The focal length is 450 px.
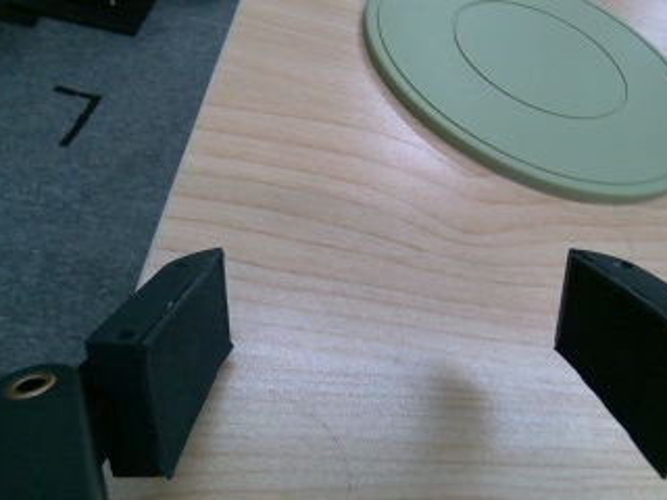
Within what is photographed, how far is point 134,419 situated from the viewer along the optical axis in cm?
6.4

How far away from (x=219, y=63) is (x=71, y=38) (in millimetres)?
1142

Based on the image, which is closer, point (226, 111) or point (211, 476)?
point (211, 476)

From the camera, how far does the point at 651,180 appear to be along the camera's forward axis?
0.163m

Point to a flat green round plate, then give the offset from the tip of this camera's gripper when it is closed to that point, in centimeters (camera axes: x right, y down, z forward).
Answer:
[538, 88], offset (6.9, -7.4, 6.8)

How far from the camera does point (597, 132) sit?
17.3cm

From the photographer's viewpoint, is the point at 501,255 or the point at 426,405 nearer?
the point at 426,405

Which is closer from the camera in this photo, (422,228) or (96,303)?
(422,228)

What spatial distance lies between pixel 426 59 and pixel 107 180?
84.4 cm

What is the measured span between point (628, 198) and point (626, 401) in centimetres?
11.0

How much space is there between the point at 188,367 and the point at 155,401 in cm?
1.0

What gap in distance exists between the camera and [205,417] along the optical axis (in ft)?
0.323

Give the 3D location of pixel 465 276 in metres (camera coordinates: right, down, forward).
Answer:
(0.039, 0.008, 0.130)

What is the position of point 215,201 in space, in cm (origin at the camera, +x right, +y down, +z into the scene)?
(-3.3, -1.4, 12.9)

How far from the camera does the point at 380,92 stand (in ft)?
0.547

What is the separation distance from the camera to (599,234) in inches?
5.87

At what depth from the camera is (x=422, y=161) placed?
152mm

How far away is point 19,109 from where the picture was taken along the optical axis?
3.045 feet
